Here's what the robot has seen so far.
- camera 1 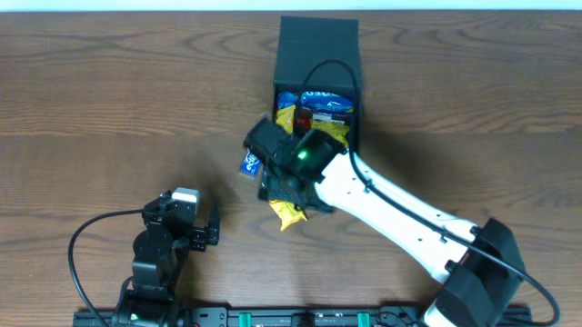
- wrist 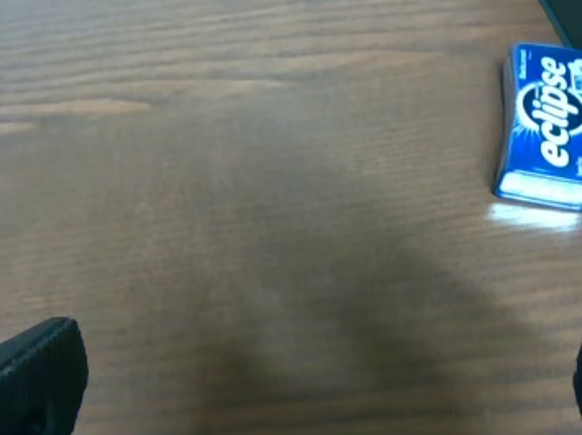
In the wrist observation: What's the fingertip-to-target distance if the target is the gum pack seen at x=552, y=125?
It measures 6.5 in.
